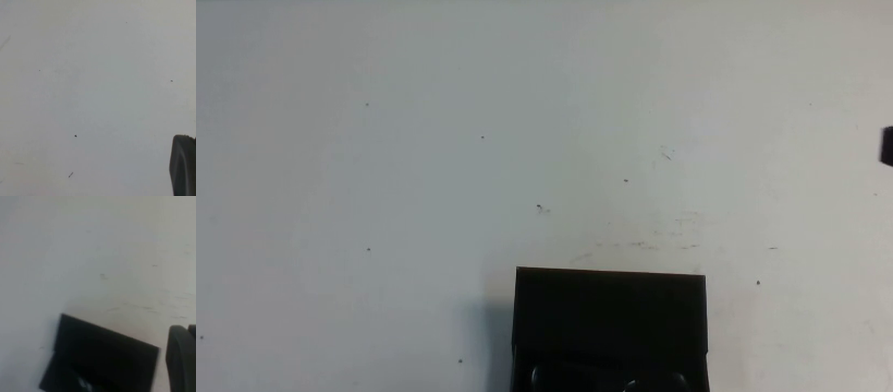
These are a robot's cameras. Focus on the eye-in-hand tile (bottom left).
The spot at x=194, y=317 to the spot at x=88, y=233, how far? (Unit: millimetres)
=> 278 millimetres.
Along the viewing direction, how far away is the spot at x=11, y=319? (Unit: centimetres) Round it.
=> 50 centimetres.
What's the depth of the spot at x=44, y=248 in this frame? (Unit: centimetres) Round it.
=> 56 centimetres.
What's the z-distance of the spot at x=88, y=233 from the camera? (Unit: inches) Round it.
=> 21 inches.
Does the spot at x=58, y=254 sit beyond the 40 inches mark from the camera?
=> No.
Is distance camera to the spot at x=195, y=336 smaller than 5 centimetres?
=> No.
